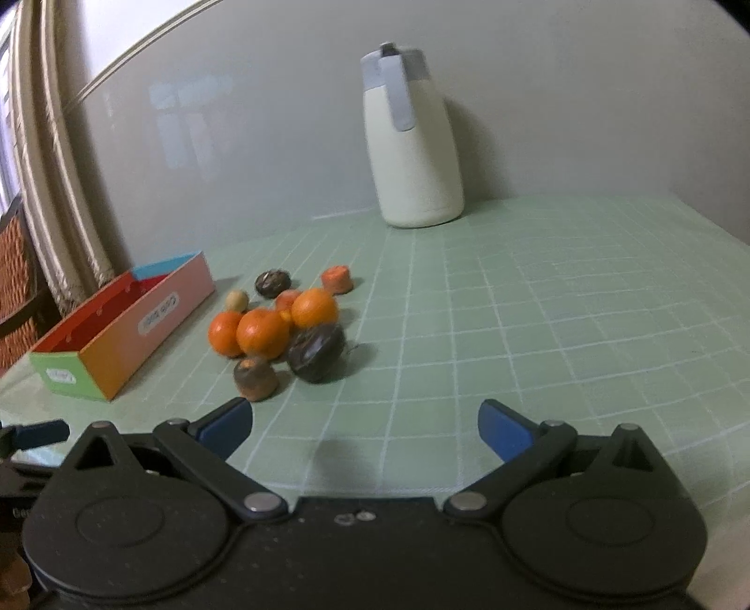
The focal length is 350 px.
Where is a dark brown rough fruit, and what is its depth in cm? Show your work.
Pixel: (316, 348)
Edge pixels: (297, 376), (332, 323)
Apparent size = √((332 − 297)² + (376 − 323)²) = 64 px
Actual size ≈ 4.2 cm
Distance = focal length × actual size / apparent size = 350 × 4.2 / 64 = 23.0 cm
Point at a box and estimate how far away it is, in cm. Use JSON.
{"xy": [92, 352], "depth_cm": 25.2}
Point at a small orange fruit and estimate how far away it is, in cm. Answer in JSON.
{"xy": [222, 329], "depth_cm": 27.4}
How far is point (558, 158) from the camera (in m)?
0.49
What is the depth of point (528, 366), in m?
0.20
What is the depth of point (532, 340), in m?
0.22
